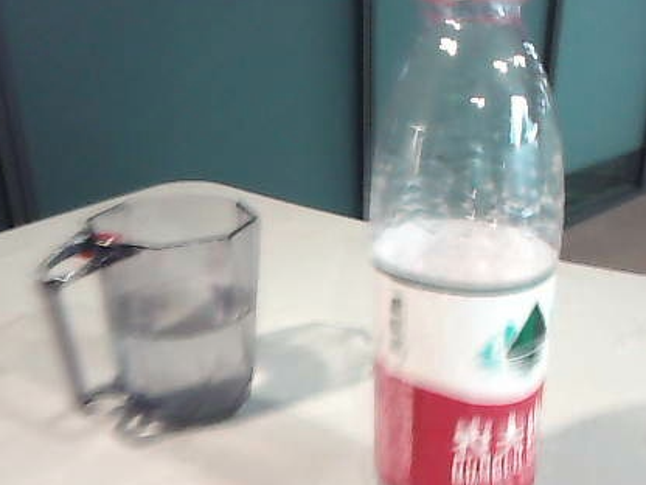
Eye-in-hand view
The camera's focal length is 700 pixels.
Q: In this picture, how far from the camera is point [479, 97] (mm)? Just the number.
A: 201
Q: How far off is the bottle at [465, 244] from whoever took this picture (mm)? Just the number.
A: 209
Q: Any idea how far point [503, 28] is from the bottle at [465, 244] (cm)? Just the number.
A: 6.4
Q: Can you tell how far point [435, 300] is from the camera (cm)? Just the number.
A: 21.6
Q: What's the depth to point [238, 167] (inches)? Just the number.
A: 71.7
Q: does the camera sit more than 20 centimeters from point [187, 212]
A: yep
